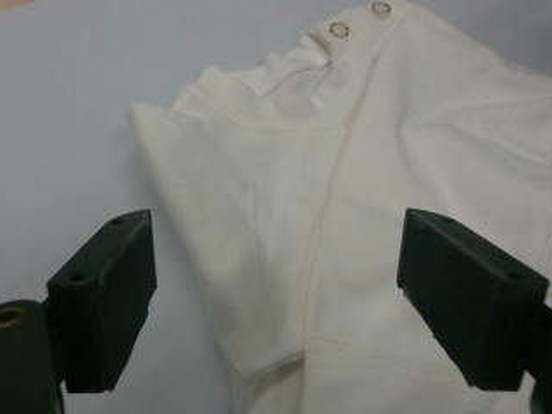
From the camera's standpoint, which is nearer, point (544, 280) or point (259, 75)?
point (544, 280)

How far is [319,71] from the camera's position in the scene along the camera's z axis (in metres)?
0.238

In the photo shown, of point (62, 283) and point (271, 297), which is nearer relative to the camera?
point (62, 283)

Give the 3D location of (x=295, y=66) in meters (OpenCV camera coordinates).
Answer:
(0.012, -0.089, 0.238)

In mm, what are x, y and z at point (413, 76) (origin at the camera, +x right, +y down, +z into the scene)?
(86, -83, 244)

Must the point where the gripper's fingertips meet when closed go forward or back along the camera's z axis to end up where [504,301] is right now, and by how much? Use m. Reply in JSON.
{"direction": "back", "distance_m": 0.044}

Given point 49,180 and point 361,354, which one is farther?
point 49,180

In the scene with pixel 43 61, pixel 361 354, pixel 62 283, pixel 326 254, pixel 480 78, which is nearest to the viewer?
pixel 62 283

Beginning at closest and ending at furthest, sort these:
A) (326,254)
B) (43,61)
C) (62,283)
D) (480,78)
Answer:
(62,283)
(326,254)
(43,61)
(480,78)

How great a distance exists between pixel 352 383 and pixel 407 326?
0.035m

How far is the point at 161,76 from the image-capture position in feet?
0.722

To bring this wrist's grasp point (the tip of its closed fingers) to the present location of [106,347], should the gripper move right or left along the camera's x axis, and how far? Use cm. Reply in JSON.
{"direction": "left", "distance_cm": 3.3}

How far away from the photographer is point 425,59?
0.829 feet

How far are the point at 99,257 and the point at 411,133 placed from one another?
0.192 metres

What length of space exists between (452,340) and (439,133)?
165 millimetres

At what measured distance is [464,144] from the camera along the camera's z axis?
0.219 meters

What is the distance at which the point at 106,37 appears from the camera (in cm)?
23.4

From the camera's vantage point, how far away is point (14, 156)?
7.07 inches

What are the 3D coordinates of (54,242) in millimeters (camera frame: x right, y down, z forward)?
(-99, 16, 159)

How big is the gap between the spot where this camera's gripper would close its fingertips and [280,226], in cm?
6.5

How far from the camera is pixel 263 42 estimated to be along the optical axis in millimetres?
248

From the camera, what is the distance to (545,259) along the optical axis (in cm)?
18.6

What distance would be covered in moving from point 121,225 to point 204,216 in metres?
0.072

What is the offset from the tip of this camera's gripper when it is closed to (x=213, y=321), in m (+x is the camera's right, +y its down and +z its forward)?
(-0.027, 0.040, 0.036)

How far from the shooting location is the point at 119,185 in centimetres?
17.8

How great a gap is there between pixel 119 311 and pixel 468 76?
25.7 centimetres

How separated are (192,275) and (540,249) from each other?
166 millimetres
